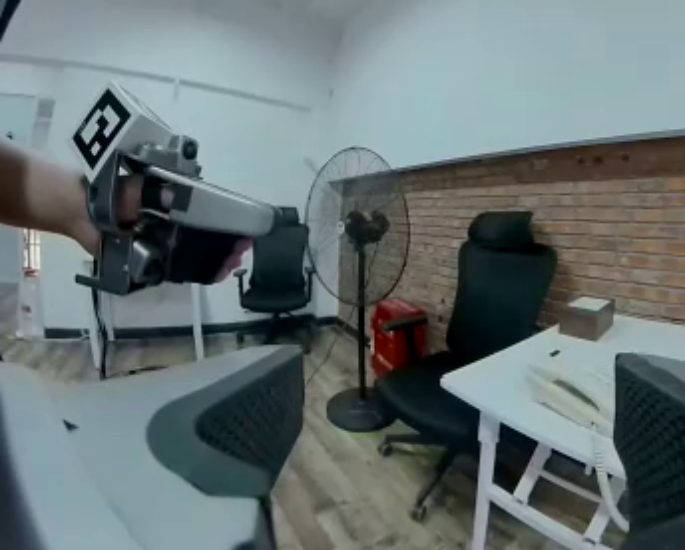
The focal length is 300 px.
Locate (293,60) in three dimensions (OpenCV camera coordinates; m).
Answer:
(-0.632, -2.112, 2.731)

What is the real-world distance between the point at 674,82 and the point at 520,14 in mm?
837

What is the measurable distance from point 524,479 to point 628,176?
109.0 centimetres

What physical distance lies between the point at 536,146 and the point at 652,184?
50.2 cm

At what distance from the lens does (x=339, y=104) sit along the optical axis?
2.75 meters

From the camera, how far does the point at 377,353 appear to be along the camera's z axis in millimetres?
2153

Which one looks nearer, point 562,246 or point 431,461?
point 562,246

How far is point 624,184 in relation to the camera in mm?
777

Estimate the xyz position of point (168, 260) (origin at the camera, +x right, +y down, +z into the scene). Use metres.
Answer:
(-0.152, -0.008, 0.268)

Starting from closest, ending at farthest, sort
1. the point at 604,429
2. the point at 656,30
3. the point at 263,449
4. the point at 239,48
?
the point at 263,449
the point at 604,429
the point at 656,30
the point at 239,48

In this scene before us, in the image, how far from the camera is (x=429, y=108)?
5.209 ft

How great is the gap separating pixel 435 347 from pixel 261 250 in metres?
1.70

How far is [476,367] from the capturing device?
68.5cm

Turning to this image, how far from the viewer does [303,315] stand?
3144 millimetres

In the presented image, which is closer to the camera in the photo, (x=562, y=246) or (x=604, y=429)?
(x=604, y=429)

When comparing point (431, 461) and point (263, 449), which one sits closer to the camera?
point (263, 449)

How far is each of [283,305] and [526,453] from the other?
185.8cm

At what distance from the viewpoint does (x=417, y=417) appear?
3.422 ft

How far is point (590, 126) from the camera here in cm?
77.0

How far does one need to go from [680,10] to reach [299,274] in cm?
298.8

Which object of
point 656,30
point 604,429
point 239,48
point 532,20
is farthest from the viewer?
point 239,48

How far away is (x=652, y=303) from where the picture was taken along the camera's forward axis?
73.9 centimetres

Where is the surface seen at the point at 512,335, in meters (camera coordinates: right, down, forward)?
(0.688, 0.283, 1.144)
